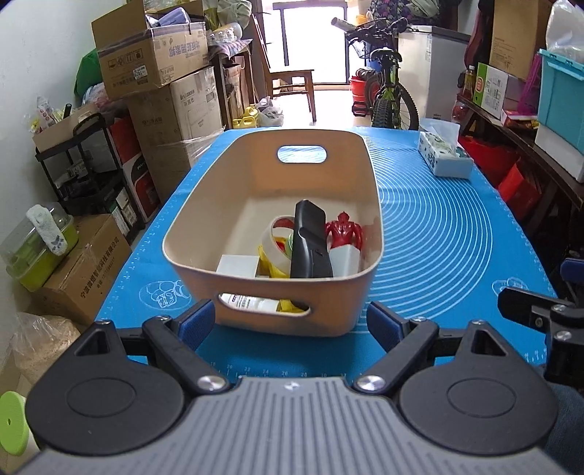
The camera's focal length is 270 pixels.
Q: Is point (315, 171) or is point (294, 46) the farther one from the camera?
A: point (294, 46)
Q: Which is the far one, point (481, 158) or point (412, 125)?
A: point (412, 125)
Q: So is point (385, 252) further from the camera than 7 inches, would you say? Answer yes or no.
A: Yes.
